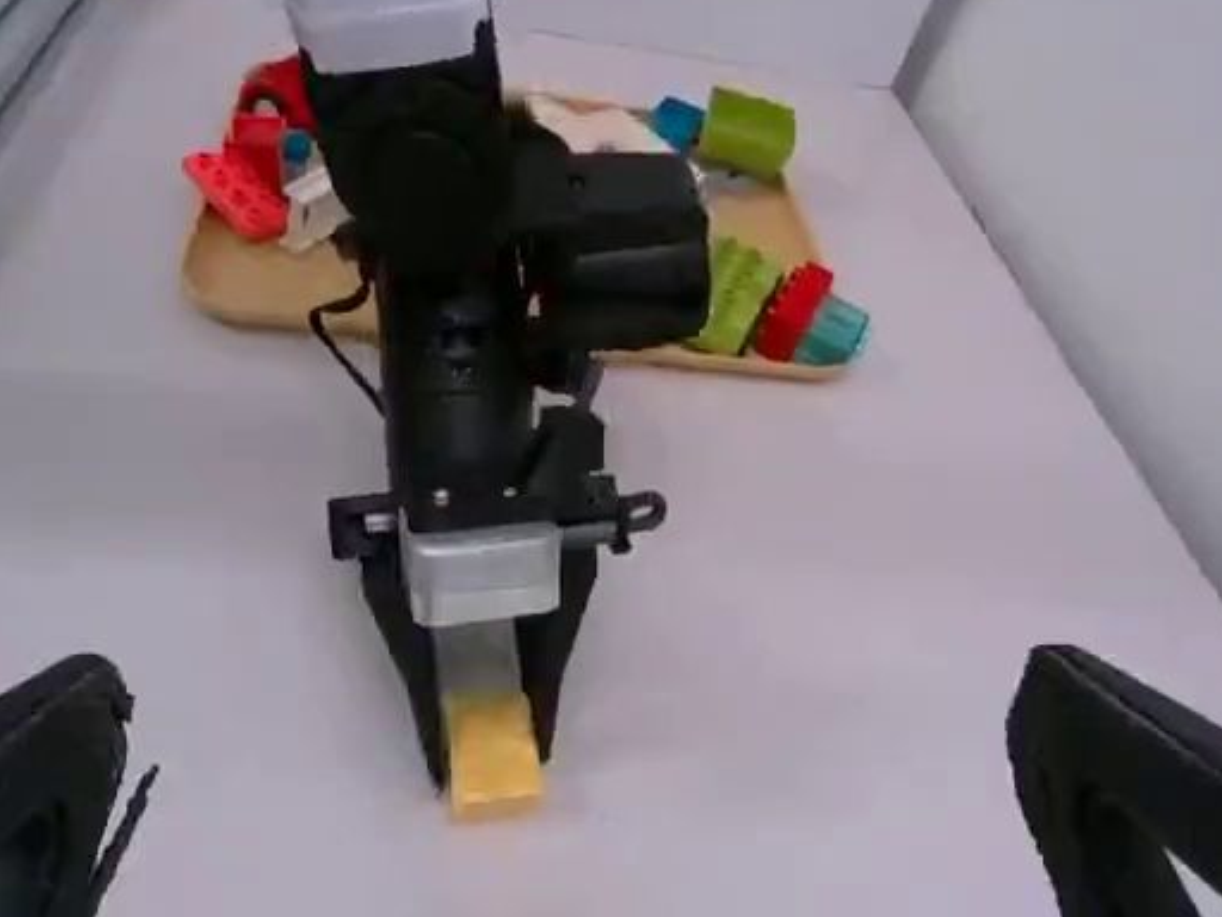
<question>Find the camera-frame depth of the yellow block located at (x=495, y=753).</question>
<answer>Around 33.1 centimetres.</answer>
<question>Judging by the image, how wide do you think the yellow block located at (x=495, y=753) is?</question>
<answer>About 3.0 centimetres across.</answer>
